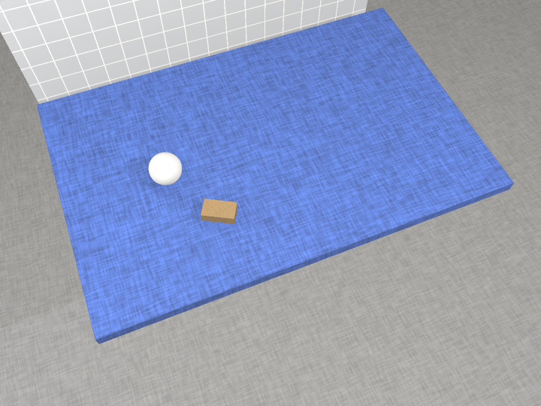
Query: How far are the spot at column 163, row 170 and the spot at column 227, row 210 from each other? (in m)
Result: Roughly 0.149 m.
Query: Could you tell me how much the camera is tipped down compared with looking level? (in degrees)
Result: Roughly 60°.
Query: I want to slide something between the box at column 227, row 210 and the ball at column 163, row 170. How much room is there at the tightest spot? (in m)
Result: Roughly 0.070 m.
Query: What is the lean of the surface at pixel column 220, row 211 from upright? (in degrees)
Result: Roughly 90°.
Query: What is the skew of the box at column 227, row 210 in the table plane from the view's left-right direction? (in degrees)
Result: Roughly 7°.
